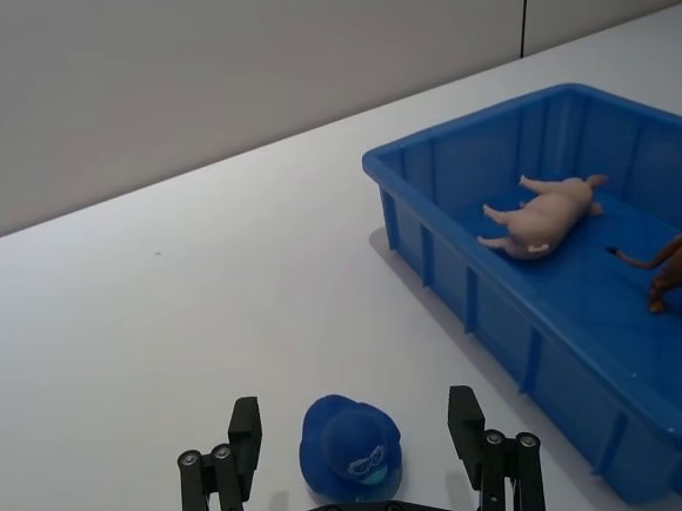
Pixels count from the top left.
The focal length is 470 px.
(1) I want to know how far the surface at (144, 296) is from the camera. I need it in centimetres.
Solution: 34.7 centimetres
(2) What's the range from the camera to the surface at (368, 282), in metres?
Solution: 0.319 metres
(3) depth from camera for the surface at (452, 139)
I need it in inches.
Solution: 12.6 inches
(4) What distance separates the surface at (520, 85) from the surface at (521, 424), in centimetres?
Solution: 43.9 centimetres
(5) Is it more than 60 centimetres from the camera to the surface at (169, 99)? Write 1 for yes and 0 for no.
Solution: 0
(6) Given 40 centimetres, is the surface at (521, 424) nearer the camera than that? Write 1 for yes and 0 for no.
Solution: 1
